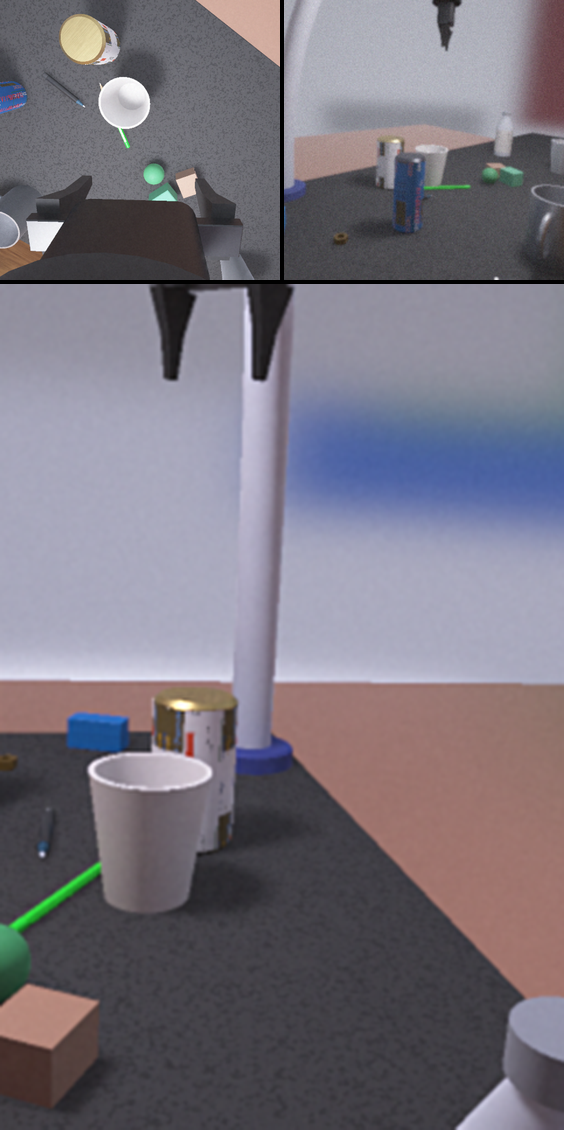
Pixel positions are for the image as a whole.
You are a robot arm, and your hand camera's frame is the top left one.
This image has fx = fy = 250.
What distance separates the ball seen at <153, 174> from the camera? The camera is 48.8 cm from the ball seen at <153, 174>.
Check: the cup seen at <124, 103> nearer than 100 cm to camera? Yes
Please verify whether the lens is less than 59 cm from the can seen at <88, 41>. Yes
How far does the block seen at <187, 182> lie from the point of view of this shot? 49.7 cm, roughly.
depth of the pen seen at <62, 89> I'd say 48.8 cm.
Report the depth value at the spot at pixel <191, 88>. 47.2 cm from the camera.
